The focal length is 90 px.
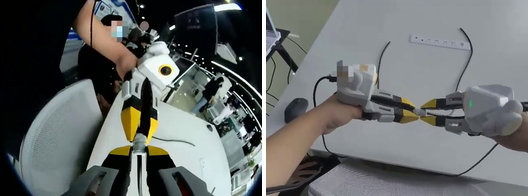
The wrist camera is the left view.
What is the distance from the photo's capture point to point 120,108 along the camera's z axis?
0.46 meters

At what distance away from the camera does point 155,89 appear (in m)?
0.18

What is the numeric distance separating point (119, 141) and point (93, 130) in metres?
0.12

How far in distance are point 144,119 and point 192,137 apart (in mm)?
540

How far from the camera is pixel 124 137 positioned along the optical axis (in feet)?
1.09

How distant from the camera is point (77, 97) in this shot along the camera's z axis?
10.58 inches

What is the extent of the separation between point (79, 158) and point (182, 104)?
10.013 ft

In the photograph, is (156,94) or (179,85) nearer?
(156,94)

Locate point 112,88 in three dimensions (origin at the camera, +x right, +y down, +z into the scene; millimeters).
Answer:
(-177, -93, 856)

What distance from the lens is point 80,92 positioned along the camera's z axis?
0.27m

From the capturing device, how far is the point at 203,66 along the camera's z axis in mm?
3820

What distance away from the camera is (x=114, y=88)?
871 mm

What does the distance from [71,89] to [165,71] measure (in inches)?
10.47

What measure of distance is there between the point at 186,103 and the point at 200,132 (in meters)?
2.69

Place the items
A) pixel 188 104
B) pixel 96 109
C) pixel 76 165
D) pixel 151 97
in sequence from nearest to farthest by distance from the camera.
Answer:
1. pixel 151 97
2. pixel 76 165
3. pixel 96 109
4. pixel 188 104

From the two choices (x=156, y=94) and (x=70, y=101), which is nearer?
(x=156, y=94)

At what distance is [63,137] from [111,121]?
214 millimetres

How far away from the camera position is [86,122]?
0.32 meters

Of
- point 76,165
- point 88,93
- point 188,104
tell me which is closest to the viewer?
point 76,165

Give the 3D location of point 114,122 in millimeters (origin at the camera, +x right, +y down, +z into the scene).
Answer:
(-71, 107, 375)

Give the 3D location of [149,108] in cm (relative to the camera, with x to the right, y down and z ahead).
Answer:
(3.3, 1.8, 15.4)

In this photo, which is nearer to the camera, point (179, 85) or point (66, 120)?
point (66, 120)

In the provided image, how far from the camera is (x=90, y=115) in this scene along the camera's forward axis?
0.34 metres
